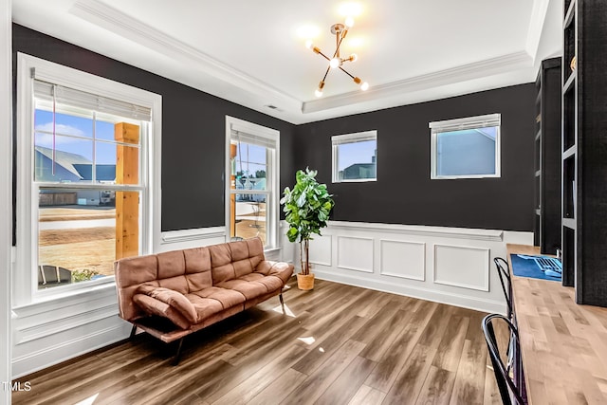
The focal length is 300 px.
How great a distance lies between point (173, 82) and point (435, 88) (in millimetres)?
3015

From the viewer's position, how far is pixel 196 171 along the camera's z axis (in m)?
3.54

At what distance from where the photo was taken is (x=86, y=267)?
106 inches

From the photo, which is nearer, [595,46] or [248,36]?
[595,46]

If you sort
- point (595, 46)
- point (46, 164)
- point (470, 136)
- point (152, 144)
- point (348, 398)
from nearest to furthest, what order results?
point (595, 46) < point (348, 398) < point (46, 164) < point (152, 144) < point (470, 136)

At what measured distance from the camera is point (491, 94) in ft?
11.7

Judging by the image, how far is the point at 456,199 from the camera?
12.5 ft

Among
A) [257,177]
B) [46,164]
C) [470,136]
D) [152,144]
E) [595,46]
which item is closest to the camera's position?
[595,46]

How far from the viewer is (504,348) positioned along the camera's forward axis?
2611 mm

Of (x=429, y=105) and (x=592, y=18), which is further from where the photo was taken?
(x=429, y=105)

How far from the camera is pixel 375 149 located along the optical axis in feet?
14.6

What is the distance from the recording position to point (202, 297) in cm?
282

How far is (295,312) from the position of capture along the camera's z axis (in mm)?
3451

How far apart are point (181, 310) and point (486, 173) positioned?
368 cm

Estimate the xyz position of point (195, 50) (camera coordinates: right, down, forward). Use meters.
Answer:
(-1.06, -1.49, 2.92)

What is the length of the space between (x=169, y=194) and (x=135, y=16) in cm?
166

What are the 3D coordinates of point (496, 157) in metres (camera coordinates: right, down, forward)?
(2.33, -0.54, 3.59)

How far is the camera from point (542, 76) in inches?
112

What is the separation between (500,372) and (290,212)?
3.75 metres

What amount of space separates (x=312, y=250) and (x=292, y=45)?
3.18 meters

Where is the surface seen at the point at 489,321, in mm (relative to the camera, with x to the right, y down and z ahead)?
(681, 433, 1089)

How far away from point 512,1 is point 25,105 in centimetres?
369

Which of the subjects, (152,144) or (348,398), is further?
(152,144)
